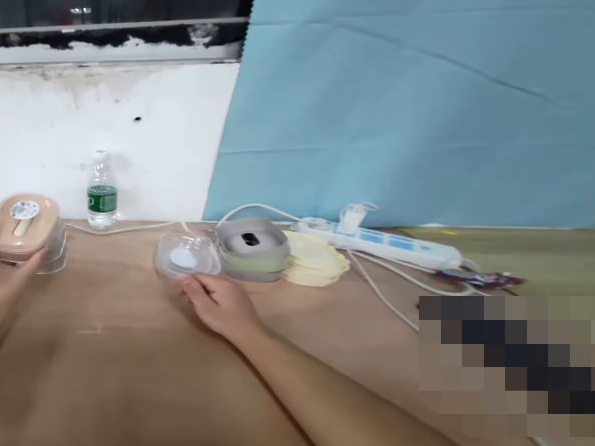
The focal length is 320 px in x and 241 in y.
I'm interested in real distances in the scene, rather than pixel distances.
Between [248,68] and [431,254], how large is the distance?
536 millimetres

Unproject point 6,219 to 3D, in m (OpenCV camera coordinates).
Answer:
(-0.348, 0.001, 0.323)

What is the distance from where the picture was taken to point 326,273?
63.3 cm

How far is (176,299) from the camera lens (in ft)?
1.62

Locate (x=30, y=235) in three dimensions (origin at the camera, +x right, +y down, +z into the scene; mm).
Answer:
(-317, 32, 341)

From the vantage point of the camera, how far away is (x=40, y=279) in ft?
1.43

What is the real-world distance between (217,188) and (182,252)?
0.23 metres

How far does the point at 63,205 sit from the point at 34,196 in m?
0.24

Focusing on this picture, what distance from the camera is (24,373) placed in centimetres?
29.5

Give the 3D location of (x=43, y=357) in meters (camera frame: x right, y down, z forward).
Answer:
(-0.268, 0.232, 0.321)

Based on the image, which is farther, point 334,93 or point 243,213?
point 243,213

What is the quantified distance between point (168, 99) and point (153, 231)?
33.4 cm

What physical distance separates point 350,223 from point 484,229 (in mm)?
340

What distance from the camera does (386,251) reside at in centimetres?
78.6

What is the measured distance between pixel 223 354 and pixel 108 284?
0.665ft

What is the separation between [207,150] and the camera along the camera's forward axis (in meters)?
0.65

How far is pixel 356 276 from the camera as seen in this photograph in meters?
0.69

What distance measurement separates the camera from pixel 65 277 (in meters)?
0.45

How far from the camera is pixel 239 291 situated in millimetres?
453
